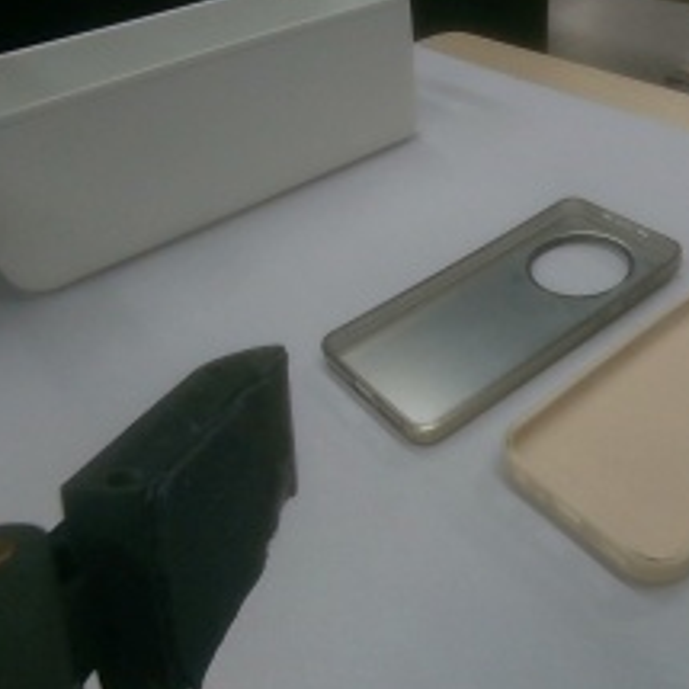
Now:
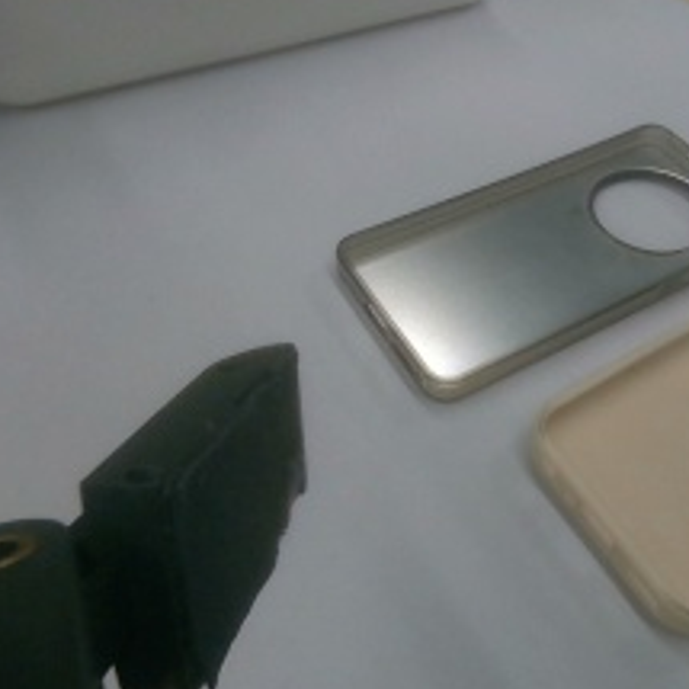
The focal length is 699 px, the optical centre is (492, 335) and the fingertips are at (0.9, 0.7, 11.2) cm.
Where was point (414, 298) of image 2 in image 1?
[392, 370]
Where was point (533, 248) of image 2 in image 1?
[485, 312]
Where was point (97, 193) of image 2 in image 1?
[120, 343]
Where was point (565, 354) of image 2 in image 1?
[524, 388]
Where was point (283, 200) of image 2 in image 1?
[273, 317]
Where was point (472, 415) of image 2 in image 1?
[452, 451]
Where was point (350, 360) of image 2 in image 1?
[344, 429]
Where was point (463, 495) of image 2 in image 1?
[452, 512]
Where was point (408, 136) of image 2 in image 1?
[370, 248]
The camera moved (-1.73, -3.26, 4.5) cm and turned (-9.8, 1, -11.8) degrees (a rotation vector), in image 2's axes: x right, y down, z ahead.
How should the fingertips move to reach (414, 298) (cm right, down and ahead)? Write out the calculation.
Same point in image 1: (392, 370)
Lens distortion: small
With the camera's turn undone = (392, 370) rotated by (9.8, -1, 11.8) degrees = (386, 228)
Shift in y = 228 - 298 = -70 px
Pixels from centre = 228 - 335 = -107 px
Depth = (focal length * move down - pixels from centre * move ahead) / shift = (699 * (-3.26) - (-107) * 4.5) / (-70) = (-2278.74 - (-481.5)) / (-70) = -1797.24 / (-70) = 25.7 cm
Right of the camera = (x - centre x) * depth / focal length = (414 - 492) * 25.7 / 699 = -2.9 cm
Down from the camera = (y - centre y) * depth / focal length = (298 - 335) * 25.7 / 699 = -1.4 cm
Offset = (right, down, depth) - fingertips = (-2.9, -1.4, 25.7) - (0.9, 0.7, 11.2) = (-3.8, -2.1, 14.5) cm
Between the fingers? no
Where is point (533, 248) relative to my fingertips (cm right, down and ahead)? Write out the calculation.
Same point in image 1: (485, 312)
Lens distortion: small
With the camera's turn undone = (485, 312) rotated by (9.8, -1, 11.8) degrees = (490, 189)
Shift in y = 189 - 248 = -59 px
Pixels from centre = 189 - 335 = -146 px
Depth = (focal length * move down - pixels from centre * move ahead) / shift = (699 * (-3.26) - (-146) * 4.5) / (-59) = (-2278.74 - (-657)) / (-59) = -1621.74 / (-59) = 27.5 cm
Right of the camera = (x - centre x) * depth / focal length = (533 - 492) * 27.5 / 699 = 1.6 cm
Down from the camera = (y - centre y) * depth / focal length = (248 - 335) * 27.5 / 699 = -3.4 cm
Offset = (right, down, depth) - fingertips = (1.6, -3.4, 27.5) - (0.9, 0.7, 11.2) = (0.7, -4.1, 16.3) cm
Between the fingers? no
